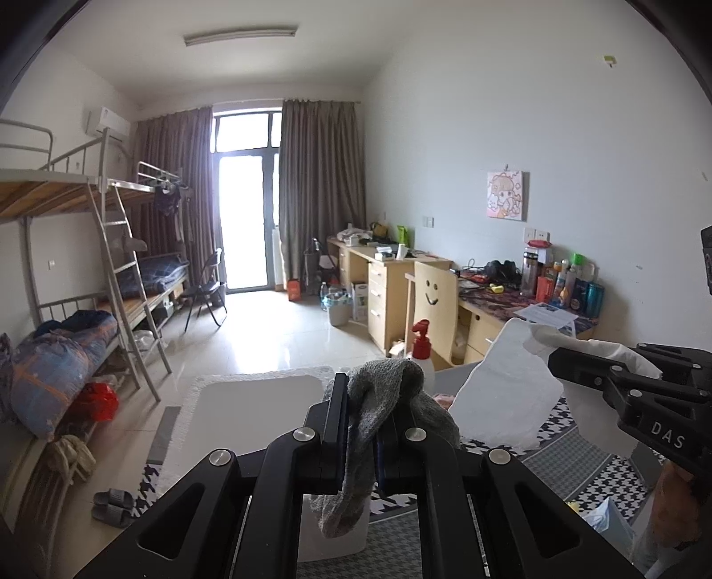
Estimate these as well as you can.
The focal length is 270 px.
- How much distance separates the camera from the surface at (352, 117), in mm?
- 3176 millimetres
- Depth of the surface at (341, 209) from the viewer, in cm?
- 356.9 centimetres
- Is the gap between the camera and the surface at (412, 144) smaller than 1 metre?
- No
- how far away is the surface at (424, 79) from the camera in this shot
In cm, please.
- 177.2 centimetres
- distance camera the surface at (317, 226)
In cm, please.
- 353.5 centimetres
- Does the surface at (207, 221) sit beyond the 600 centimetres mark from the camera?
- No
